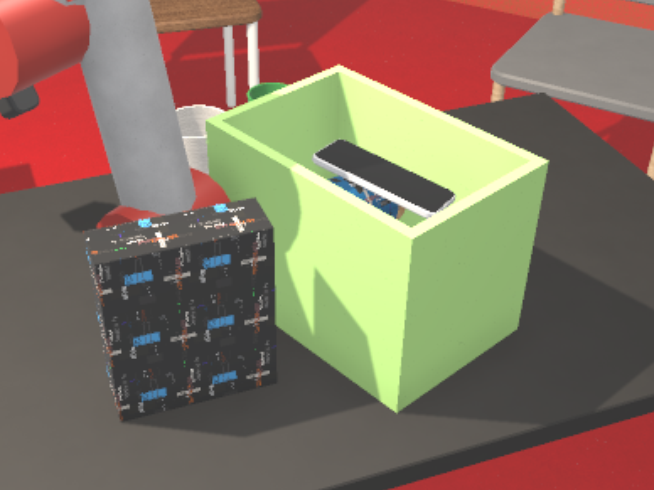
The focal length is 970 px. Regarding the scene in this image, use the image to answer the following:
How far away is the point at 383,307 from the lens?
0.940 m

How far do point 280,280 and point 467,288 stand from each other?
8.18 inches

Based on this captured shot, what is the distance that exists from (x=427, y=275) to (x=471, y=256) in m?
0.066

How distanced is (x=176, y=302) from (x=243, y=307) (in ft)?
0.233

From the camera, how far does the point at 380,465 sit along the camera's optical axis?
0.937 metres

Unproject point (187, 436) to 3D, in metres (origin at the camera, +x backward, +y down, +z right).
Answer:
(-0.962, 0.194, -0.140)

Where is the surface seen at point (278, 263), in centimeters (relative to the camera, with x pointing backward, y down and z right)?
(-104.9, 2.0, -5.2)

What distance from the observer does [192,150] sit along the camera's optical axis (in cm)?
125.0

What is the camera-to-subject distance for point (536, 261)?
3.987ft

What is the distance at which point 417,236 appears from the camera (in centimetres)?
87.2

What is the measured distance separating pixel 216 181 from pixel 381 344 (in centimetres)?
27.0

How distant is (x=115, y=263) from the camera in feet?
2.839

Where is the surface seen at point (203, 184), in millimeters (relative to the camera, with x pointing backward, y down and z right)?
(-1035, -65, -133)

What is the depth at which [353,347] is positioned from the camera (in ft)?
3.304

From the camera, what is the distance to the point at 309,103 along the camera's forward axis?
1130 millimetres

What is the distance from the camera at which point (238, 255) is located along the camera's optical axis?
91.2 centimetres
